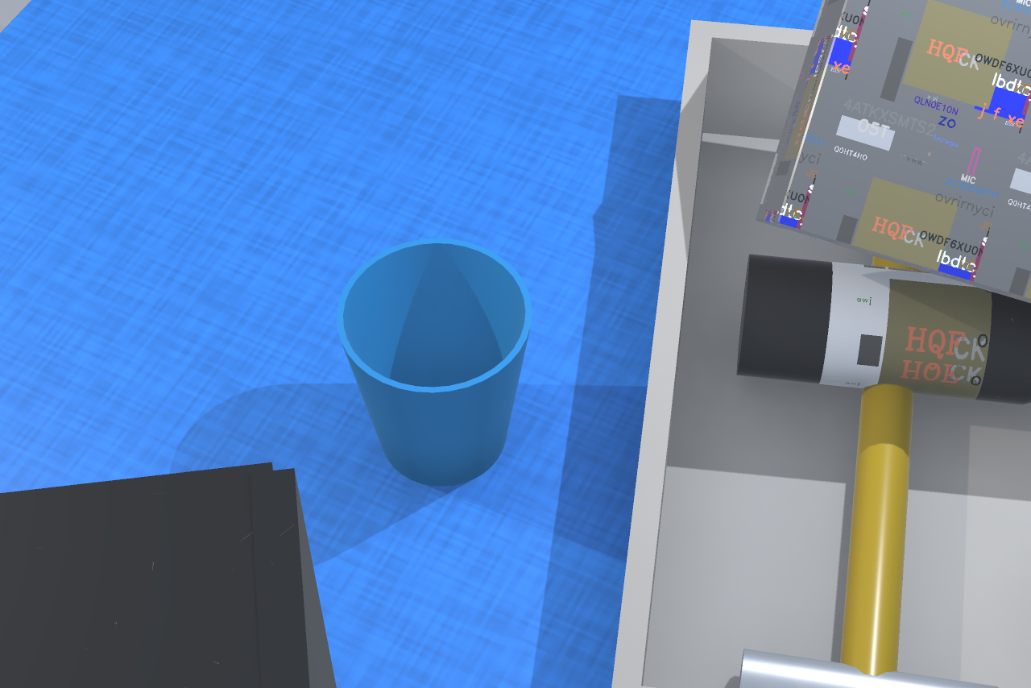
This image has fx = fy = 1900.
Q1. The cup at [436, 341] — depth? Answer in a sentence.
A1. The distance from the camera to the cup at [436, 341] is 0.925 metres.

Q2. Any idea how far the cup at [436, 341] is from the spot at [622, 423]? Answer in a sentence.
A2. A string stretched from the cup at [436, 341] to the spot at [622, 423] would measure 0.100 metres.

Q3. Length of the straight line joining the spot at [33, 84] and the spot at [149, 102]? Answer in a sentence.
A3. Measured point to point, the spot at [33, 84] and the spot at [149, 102] are 0.070 metres apart.

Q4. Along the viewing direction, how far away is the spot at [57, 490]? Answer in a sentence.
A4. Relative to the camera, the spot at [57, 490] sits at a depth of 0.584 metres.

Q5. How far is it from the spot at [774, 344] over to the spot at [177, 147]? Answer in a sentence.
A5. From the spot at [774, 344] to the spot at [177, 147] it is 0.360 metres.

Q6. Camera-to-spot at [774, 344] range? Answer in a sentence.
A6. The camera depth at the spot at [774, 344] is 0.904 metres.

